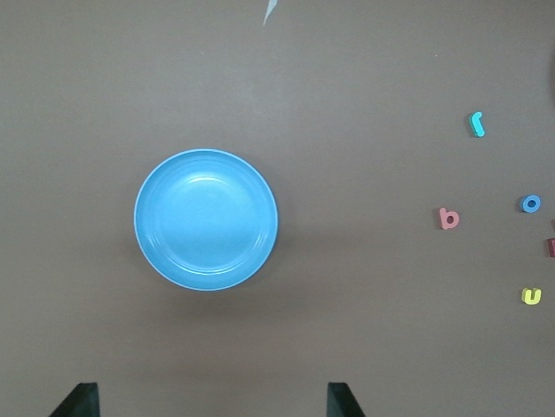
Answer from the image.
1. State the lateral offset of the empty blue plate near (206,219) with respect to the gripper tips. Answer in mm. Leave out the unit. Use signs: + is left.
36
2. Robot, how far forward along the tool axis is the empty blue plate near (206,219) from your fingertips, in mm? Leave out the unit.
389
3. How far above or below the gripper's pointing line does the empty blue plate near (206,219) sit in the in-hand camera, in mm? Leave out the unit. Use signs: + is up.
63
